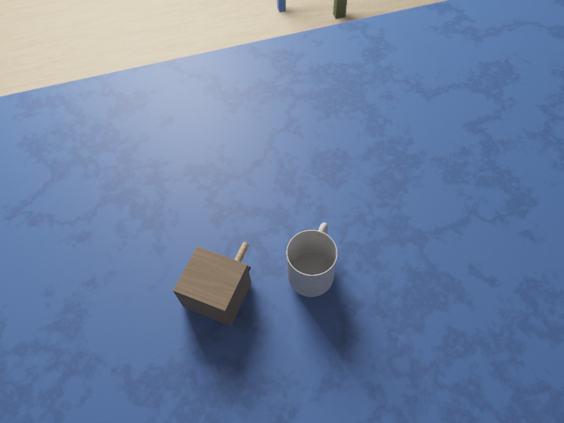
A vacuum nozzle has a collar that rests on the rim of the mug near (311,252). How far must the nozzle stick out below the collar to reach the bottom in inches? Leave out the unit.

2.8

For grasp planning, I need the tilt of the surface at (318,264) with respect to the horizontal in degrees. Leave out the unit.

0

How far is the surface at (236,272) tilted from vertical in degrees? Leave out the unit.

90

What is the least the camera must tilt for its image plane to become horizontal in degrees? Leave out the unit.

31

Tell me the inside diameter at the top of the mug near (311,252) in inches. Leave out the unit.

2.7

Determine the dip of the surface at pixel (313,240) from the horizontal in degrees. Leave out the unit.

90

